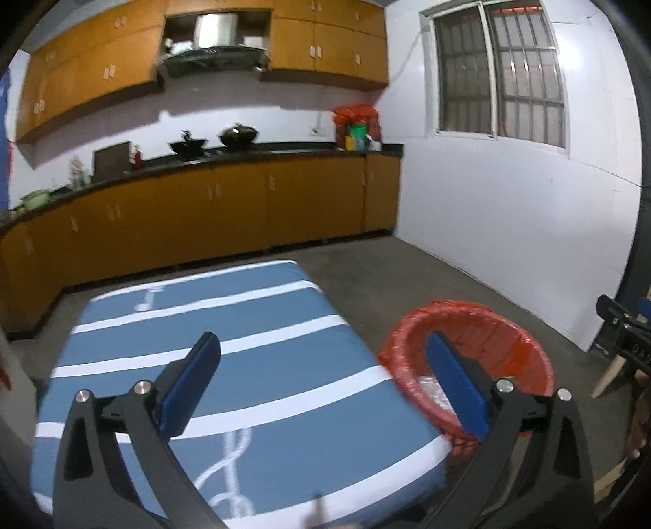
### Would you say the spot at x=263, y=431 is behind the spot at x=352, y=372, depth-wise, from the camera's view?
Nope.

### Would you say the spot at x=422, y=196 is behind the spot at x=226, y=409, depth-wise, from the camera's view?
Yep.

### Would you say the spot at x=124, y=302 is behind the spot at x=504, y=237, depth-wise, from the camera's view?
Nope.

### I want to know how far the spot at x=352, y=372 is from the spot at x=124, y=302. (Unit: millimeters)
494

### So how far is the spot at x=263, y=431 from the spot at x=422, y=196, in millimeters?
1993

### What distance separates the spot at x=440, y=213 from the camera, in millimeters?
1729

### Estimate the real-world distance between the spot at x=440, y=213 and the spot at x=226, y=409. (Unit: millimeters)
1878

